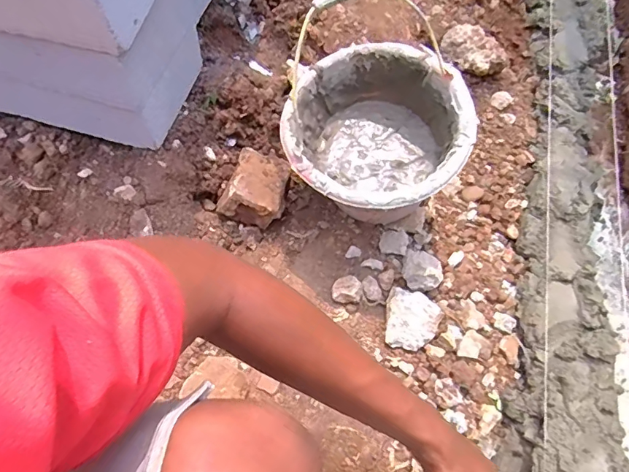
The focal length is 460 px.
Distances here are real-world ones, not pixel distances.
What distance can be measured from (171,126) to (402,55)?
1.259 feet

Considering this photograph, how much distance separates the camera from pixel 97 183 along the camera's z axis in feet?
2.423

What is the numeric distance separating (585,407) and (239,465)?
59.4cm

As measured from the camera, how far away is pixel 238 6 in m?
0.905

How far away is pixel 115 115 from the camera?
671mm

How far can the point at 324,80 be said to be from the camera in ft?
2.476

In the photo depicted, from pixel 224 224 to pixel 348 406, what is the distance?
487 millimetres

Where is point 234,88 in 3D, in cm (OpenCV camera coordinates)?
(-13.9, -25.6, 80.3)

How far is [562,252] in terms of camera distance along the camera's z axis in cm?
79.1

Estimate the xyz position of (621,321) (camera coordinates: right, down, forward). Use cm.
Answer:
(53.1, 14.8, 80.2)

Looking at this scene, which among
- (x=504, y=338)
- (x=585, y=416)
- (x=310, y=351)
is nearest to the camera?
(x=310, y=351)

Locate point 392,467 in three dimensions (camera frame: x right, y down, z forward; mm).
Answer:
(115, 338, 677)

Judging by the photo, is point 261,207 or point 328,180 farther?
point 261,207

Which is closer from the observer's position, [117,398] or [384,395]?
[117,398]

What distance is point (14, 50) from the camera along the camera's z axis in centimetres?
60.5

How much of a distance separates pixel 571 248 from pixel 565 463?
0.348 metres

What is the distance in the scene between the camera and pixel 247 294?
317 mm

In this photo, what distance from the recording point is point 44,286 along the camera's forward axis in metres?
0.184

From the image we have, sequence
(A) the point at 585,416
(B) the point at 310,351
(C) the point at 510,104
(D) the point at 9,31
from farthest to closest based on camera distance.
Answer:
1. (C) the point at 510,104
2. (A) the point at 585,416
3. (D) the point at 9,31
4. (B) the point at 310,351

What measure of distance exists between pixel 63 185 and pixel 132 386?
1.996 feet

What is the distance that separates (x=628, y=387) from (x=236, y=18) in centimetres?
95.0

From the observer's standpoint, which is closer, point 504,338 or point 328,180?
point 328,180

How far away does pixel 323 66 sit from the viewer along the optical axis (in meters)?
0.743
